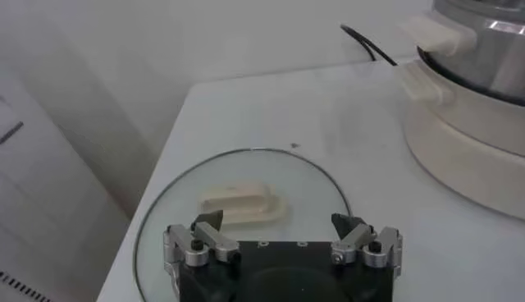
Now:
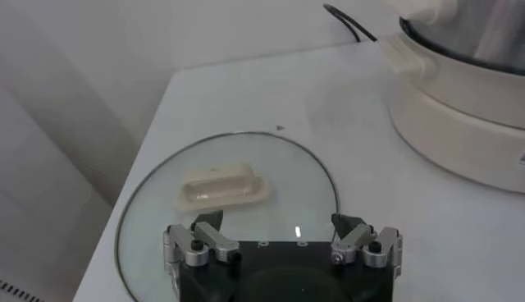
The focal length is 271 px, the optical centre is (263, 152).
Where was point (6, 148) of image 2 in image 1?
[32, 156]
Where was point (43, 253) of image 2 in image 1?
[60, 257]
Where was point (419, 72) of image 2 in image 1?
[436, 100]
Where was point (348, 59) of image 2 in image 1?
[363, 78]
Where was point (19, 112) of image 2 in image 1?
[46, 121]
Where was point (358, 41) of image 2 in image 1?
[373, 60]
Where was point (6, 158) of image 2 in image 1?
[33, 165]
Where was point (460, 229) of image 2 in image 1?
[475, 257]
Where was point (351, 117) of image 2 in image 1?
[365, 138]
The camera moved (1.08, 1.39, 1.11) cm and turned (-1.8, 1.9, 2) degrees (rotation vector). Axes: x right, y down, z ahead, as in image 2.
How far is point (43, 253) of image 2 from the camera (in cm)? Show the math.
Match in image 1: (60, 257)
Lens distortion: small
Without the rotation = (60, 257) rotated by (1.8, -1.9, -2) degrees = (52, 257)
Disparity in x = 52 - 43 = 9 px, too small to triangulate
Estimated depth ≈ 56.1 cm
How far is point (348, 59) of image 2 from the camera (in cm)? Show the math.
Match in image 1: (363, 78)
Lens distortion: small
Without the rotation = (363, 78) rotated by (1.8, -1.9, -2) degrees = (351, 66)
Disparity in y = 66 - 59 = 7 px, too small to triangulate
Estimated depth ≈ 59.2 cm
